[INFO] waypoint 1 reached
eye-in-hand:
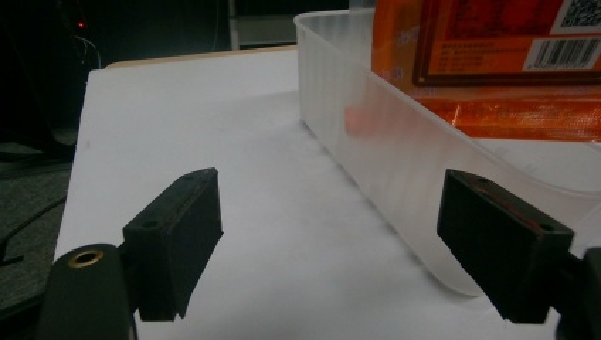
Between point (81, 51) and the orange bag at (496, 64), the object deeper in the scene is point (81, 51).
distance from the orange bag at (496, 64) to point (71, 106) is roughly 1.544 meters
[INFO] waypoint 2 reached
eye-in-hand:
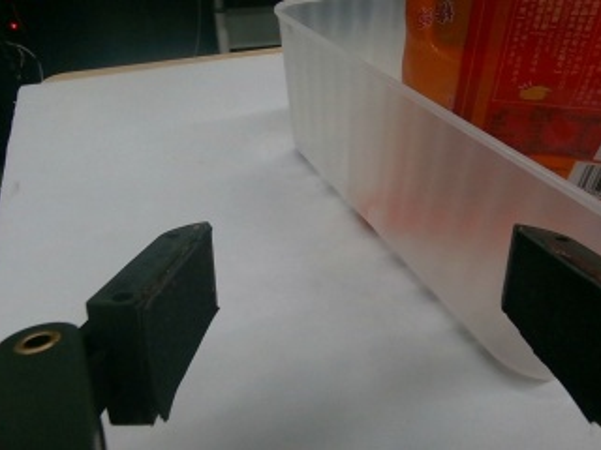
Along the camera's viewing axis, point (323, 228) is 0.237 meters out.
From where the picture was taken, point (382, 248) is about 0.224 meters away.
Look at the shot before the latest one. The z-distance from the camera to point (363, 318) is 0.164 meters.
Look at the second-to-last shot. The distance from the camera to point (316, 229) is 0.207 meters.
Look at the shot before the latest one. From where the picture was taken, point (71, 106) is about 1.273 meters away.
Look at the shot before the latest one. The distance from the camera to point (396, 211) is 0.198 meters.
